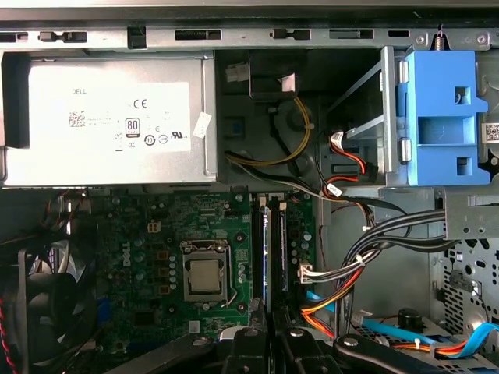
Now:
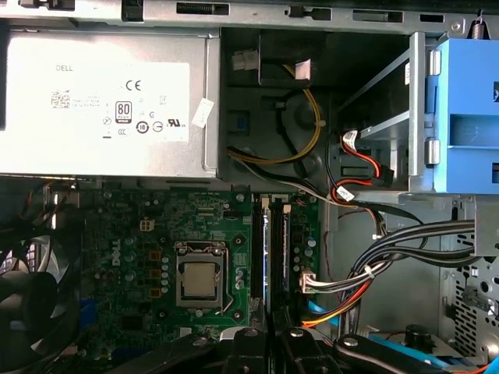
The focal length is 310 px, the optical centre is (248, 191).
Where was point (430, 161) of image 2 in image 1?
[404, 158]
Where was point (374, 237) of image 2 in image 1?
[364, 228]
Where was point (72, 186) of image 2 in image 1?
[83, 194]
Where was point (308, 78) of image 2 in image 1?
[293, 90]
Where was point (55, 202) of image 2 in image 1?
[69, 210]
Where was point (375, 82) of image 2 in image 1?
[356, 88]
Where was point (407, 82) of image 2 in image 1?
[381, 90]
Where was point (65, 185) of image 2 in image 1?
[78, 193]
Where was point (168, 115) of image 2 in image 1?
[172, 129]
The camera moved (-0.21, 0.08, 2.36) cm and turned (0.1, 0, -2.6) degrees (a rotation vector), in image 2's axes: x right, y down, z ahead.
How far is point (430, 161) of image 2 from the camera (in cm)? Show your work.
In image 1: (404, 158)
Lens distortion: small
With the camera's turn undone = (404, 158) rotated by (-0.1, 0, 2.6) degrees = (405, 166)
Disparity in x = 405 - 430 = -25 px
Pixels from centre = 405 - 248 = 157 px
Depth = (focal length * move right - pixels from centre * move ahead) / disparity = (310 * (-0.21) - 157 * 2.36) / (-25) = (-65.1 - 370.52) / (-25) = -435.62 / (-25) = 17.4 cm
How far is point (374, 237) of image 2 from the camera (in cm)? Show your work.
In image 1: (364, 228)
Lens distortion: small
With the camera's turn undone = (364, 228) rotated by (-0.1, 0, 2.6) degrees = (362, 234)
Disparity in x = 362 - 374 = -12 px
Pixels from centre = 362 - 248 = 114 px
Depth = (focal length * move right - pixels from centre * move ahead) / disparity = (310 * (-0.21) - 114 * 2.36) / (-12) = (-65.1 - 269.04) / (-12) = -334.14 / (-12) = 27.8 cm
